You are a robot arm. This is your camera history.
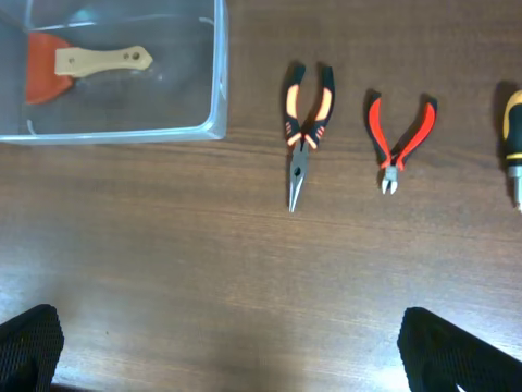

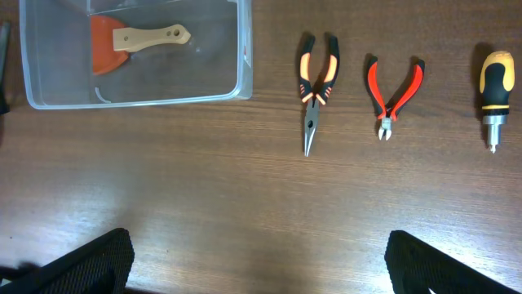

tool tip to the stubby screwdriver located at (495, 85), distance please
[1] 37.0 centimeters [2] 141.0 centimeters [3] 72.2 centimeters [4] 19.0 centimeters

1

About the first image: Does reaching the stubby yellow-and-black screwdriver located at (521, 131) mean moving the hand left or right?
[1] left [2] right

2

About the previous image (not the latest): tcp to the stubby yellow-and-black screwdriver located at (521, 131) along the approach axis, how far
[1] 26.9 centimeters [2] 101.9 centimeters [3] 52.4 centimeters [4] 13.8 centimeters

1

